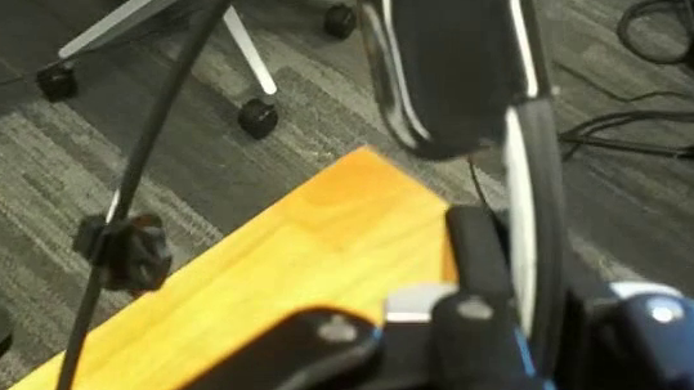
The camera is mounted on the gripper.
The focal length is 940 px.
Find the real distance, not the image one, between the spot at pixel x=607, y=361 and the spot at pixel x=632, y=5. Roughly is fine. Answer: 2.5 m
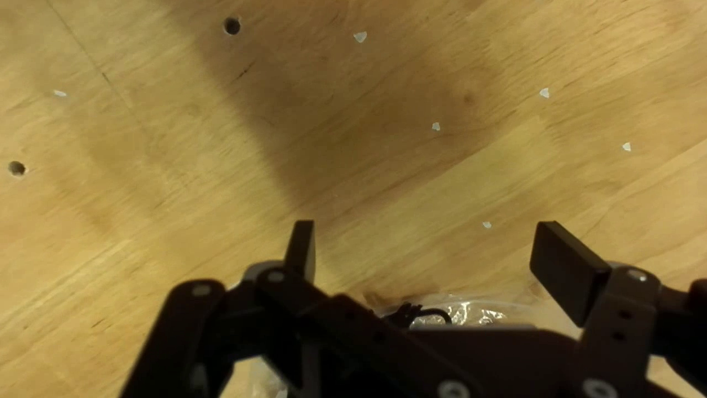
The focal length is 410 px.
Find the real distance, not the image one, between the spot at pixel x=26, y=142 and the spot at pixel x=530, y=139. Roughly is fine. Answer: 0.3 m
